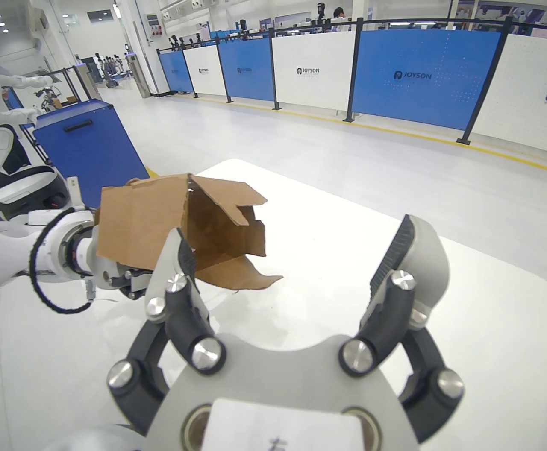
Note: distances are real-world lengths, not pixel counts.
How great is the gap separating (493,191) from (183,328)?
7.940ft

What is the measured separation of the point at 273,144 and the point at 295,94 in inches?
61.71

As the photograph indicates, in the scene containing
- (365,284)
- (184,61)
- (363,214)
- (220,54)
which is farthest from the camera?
(184,61)

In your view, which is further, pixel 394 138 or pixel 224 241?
pixel 394 138

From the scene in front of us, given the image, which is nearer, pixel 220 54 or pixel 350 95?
pixel 350 95

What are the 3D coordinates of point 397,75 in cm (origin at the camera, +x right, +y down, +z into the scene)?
(145.5, -174.5, 245.2)

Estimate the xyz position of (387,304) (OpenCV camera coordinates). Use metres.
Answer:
(0.039, 0.032, 0.073)

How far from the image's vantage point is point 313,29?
311.2 cm

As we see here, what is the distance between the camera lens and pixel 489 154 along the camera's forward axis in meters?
2.116

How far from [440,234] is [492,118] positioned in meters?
1.788

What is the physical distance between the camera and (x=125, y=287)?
0.204 meters

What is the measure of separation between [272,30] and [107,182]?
3.598 metres

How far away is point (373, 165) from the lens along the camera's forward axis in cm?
209.4

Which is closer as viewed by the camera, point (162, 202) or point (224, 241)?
point (162, 202)

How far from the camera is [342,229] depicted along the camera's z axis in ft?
1.673

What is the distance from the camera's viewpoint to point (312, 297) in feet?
1.254

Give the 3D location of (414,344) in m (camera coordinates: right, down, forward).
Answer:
(0.052, 0.050, 0.077)

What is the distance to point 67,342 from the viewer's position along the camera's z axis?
33.0 cm

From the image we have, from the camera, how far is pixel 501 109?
193.6 centimetres

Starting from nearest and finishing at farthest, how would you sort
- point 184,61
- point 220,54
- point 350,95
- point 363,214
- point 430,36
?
point 363,214, point 430,36, point 350,95, point 220,54, point 184,61

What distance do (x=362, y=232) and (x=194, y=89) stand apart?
6130mm

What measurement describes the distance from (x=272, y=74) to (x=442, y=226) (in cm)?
369.8

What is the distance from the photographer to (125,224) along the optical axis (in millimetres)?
183
